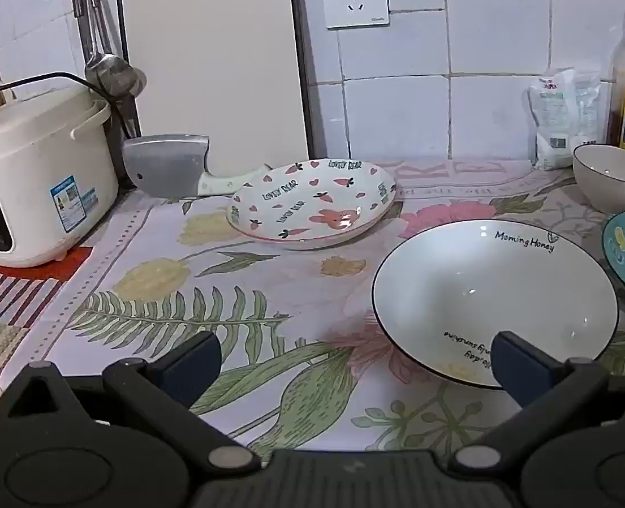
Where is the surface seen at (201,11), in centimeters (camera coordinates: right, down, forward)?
(-16.3, -33.5, 50.8)

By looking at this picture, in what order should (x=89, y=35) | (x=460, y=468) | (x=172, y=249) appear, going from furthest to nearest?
(x=89, y=35)
(x=172, y=249)
(x=460, y=468)

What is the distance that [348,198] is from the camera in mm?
526

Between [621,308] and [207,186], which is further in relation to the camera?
[207,186]

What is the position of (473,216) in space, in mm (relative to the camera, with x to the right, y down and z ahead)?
(186, -43, 466)

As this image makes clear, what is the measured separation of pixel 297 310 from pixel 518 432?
32.1 centimetres

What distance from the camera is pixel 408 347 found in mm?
292

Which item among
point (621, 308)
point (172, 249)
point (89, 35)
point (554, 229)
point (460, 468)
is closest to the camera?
point (460, 468)

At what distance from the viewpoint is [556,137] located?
0.502 meters

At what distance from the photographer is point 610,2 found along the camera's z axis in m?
0.410

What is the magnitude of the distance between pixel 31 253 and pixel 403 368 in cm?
49.4

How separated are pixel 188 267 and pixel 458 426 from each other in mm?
332

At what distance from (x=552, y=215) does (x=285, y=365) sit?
34.9cm

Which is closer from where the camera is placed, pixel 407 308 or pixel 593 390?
pixel 593 390

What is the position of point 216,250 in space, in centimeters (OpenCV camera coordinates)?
(-11.1, -0.4, 48.5)

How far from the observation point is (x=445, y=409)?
0.271 metres

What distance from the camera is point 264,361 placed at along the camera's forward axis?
33.7 centimetres

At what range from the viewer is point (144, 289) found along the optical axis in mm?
444

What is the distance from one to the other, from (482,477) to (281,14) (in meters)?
0.566

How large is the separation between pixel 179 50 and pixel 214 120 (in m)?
0.121

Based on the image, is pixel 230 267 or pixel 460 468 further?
pixel 230 267

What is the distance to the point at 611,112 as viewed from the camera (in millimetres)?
498

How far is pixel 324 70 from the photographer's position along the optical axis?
1.853 ft
